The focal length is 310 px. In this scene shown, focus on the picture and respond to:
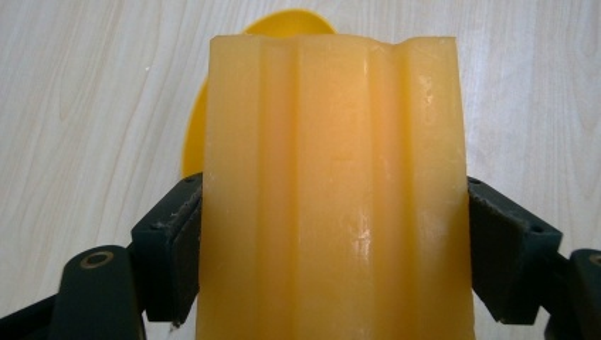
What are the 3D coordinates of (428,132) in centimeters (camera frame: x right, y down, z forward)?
(3.2, -1.0, 7.7)

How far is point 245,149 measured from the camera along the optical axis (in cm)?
7.7

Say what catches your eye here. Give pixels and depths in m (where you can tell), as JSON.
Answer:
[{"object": "orange block", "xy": [333, 191], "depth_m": 0.074}, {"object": "yellow dish", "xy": [287, 24]}]

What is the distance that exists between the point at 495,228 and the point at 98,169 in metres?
0.233

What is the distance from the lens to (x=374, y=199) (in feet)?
0.246

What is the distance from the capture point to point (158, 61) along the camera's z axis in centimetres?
22.3

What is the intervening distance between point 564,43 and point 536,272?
0.218m

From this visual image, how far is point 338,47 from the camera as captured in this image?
0.078 metres

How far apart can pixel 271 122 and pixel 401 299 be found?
5.4cm

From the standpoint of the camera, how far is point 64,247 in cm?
20.4

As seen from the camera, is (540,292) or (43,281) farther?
(43,281)

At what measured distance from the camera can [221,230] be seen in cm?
7.6

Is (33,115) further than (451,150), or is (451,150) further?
(33,115)

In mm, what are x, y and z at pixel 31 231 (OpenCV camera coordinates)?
(-182, 42, 207)

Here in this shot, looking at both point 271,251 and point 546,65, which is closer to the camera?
point 271,251

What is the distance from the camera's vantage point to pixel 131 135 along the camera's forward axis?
0.704ft

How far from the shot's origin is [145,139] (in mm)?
213
